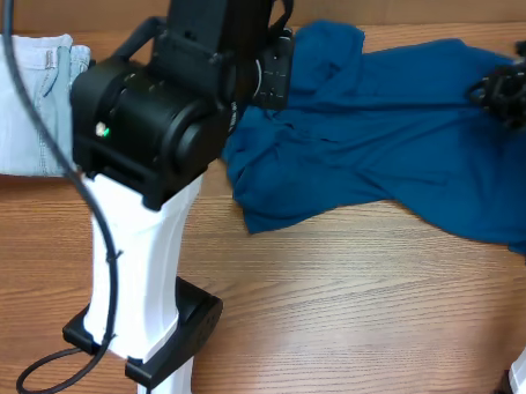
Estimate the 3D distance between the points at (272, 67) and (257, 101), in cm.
3.4
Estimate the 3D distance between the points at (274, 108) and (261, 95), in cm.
1.6
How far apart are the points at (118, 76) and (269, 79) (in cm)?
17.8
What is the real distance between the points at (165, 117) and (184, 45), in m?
0.064
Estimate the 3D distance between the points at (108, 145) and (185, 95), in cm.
5.6
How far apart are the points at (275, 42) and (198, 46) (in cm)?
12.9
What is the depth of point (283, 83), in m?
0.468
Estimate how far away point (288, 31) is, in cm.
47.2
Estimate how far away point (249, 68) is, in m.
0.413
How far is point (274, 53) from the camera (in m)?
0.455
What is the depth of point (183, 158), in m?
0.313
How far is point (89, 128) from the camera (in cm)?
31.6
